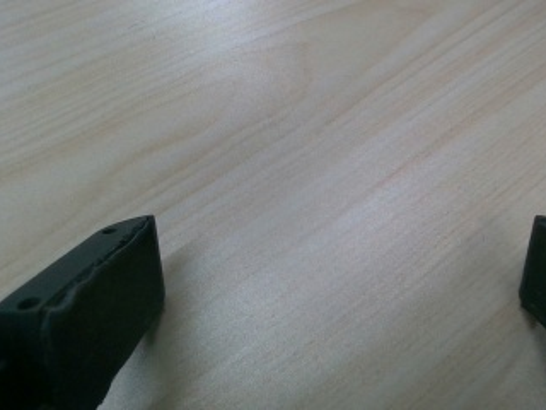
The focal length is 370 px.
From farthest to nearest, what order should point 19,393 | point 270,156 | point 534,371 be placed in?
point 270,156
point 534,371
point 19,393

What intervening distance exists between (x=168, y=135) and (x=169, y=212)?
29mm

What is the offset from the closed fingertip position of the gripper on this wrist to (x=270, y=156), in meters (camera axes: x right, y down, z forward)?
(-0.020, -0.023, 0.008)

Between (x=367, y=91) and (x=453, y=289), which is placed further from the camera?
(x=367, y=91)

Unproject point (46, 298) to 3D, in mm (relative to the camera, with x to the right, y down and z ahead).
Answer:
(-34, 14, 58)

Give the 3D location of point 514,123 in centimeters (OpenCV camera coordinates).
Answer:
(8.3, -2.8, 12.0)

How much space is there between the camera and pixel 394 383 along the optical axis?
8.9 cm

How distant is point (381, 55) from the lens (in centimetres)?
13.7

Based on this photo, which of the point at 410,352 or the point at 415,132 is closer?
the point at 410,352

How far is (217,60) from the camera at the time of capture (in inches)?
5.57

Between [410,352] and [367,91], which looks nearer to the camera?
[410,352]

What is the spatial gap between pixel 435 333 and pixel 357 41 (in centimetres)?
10.9

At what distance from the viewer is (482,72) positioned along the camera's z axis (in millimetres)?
131

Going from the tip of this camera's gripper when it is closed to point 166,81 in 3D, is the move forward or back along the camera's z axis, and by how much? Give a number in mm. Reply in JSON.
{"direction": "forward", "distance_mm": 26}

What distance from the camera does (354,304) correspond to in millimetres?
98

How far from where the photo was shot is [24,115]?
13.6cm

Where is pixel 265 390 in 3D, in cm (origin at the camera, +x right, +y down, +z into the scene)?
(-0.2, 4.5, 9.1)

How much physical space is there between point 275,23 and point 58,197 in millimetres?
102

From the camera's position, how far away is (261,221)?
0.363 ft

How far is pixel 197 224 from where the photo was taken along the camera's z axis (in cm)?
11.2

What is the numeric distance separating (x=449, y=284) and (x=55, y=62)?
159 millimetres

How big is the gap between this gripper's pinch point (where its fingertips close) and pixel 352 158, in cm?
2.4

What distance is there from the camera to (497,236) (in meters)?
0.103

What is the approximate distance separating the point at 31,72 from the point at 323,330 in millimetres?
140

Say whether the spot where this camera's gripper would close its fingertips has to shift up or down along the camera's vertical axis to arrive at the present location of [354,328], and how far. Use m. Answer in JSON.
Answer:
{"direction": "down", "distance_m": 0.025}

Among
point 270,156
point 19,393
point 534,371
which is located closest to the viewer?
point 19,393

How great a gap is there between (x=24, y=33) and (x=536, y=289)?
0.196 m
